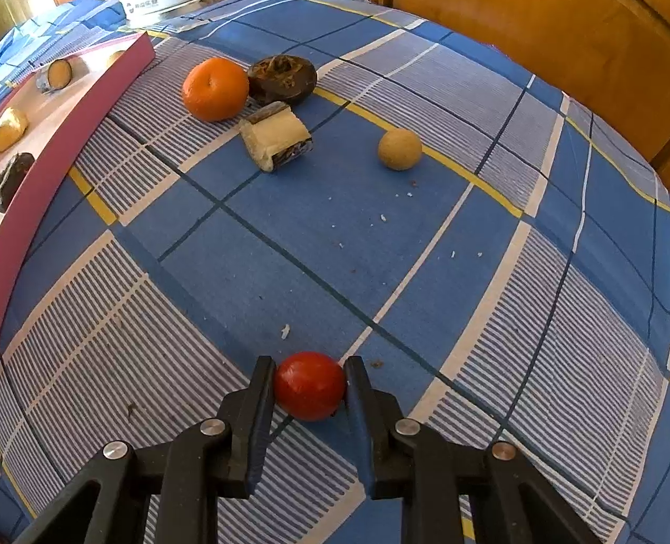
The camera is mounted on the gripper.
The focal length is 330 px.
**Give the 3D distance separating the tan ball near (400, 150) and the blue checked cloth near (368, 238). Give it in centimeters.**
The vector from the tan ball near (400, 150) to the blue checked cloth near (368, 238) has a length of 5.3 centimeters.

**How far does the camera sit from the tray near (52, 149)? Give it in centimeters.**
The camera is separated from the tray near (52, 149) by 13.4 centimeters.

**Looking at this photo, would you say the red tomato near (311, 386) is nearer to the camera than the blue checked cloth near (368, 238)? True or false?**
True.

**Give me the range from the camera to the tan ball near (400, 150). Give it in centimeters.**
The depth of the tan ball near (400, 150) is 16.3 centimeters.

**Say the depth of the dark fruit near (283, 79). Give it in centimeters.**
From the lens, the dark fruit near (283, 79) is about 17.4 centimeters away.

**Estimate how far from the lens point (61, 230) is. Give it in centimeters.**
The distance from the camera to point (61, 230) is 14.0 centimeters.

